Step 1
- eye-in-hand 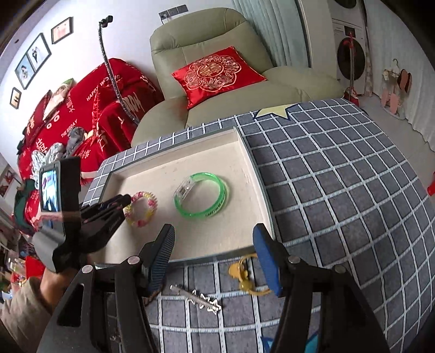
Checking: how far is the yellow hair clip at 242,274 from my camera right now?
15.9 cm
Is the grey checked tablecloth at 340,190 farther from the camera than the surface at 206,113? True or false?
False
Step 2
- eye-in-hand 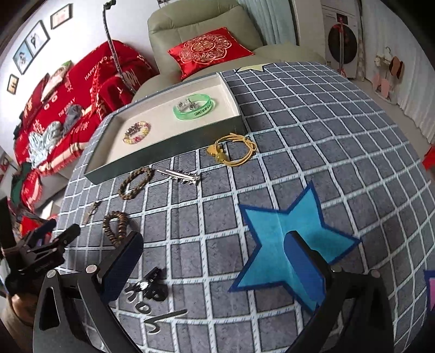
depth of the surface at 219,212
17.4 cm
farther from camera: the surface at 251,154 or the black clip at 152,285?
The surface at 251,154
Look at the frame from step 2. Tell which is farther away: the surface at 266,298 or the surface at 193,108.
The surface at 193,108
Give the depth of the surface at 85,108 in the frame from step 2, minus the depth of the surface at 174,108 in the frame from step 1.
38.3 cm
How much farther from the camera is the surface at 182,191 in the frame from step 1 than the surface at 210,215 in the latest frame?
7.8 cm
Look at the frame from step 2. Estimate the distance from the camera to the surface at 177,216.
18.5 cm
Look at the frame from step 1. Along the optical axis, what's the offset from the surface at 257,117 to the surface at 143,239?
-11.2 cm
